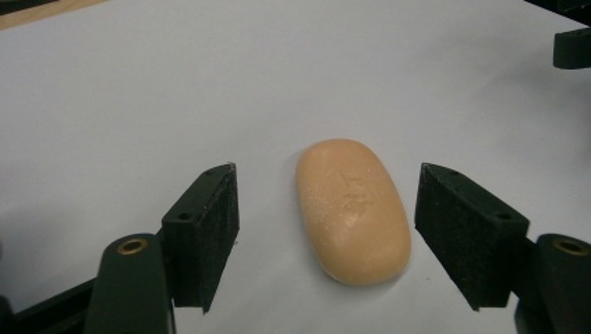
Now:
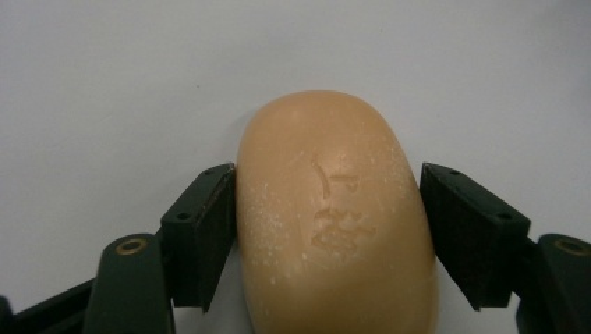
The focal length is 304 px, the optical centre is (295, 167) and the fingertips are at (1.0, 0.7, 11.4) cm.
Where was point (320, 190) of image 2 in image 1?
[344, 185]
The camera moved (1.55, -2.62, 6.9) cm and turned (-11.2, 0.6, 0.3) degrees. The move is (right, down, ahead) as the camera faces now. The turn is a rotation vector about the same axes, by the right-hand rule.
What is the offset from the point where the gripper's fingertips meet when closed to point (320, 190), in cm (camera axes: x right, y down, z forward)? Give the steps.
Same point in image 1: (344, 185)
Lens distortion: small
Corrected for the turn = (344, 185) rotated by (11.2, -0.6, -0.3) degrees = (341, 125)
Parallax in y = 125 − 190 = -65 px
Pixels from centre = 125 − 167 = -42 px
Depth = (focal length × move down − pixels from centre × move ahead) ÷ parallax = (304 × (-2.62) − (-42) × 6.9) ÷ (-65) = (-796.48 − (-289.8)) ÷ (-65) = -506.68 ÷ (-65) = 7.8 cm
Right of the camera = (x − centre x) × depth ÷ focal length = (320 − 295) × 7.8 ÷ 304 = 0.6 cm
Down from the camera = (y − centre y) × depth ÷ focal length = (190 − 167) × 7.8 ÷ 304 = 0.6 cm
Offset = (right, down, depth) − fingertips = (0.6, 0.6, 7.8) − (1.0, 0.7, 11.4) = (-0.4, -0.1, -3.6) cm
Would the fingertips close on that exact spot? maybe
